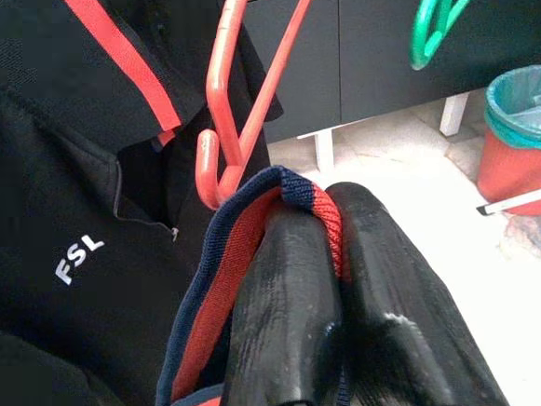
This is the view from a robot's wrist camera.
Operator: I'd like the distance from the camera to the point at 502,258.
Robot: I'd say 85 centimeters.
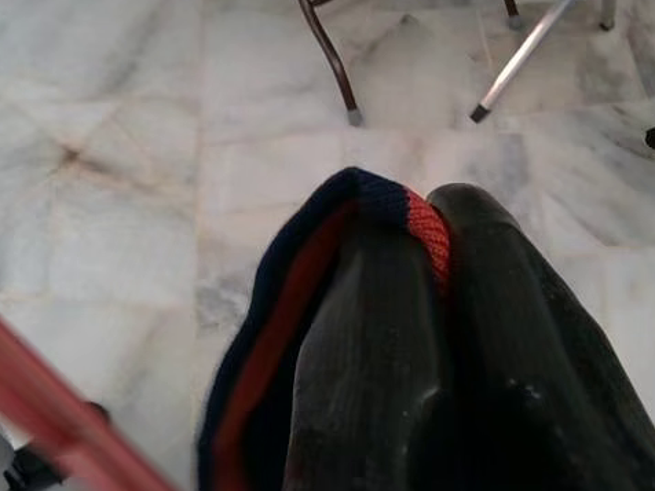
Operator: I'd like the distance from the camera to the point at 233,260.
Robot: I'd say 92 centimeters.
